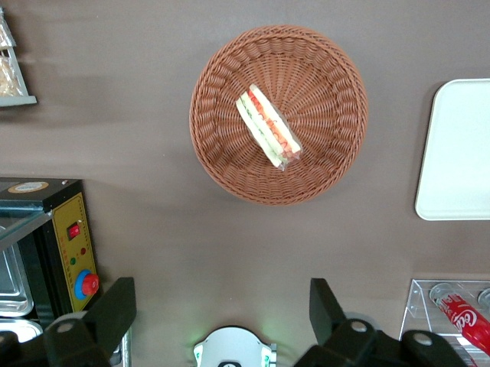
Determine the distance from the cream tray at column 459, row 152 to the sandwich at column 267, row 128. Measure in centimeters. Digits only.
37.8

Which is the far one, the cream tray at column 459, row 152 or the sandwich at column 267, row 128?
cream tray

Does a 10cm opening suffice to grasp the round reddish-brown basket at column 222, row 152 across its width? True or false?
false

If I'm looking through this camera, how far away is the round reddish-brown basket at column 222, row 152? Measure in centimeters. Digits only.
55.0

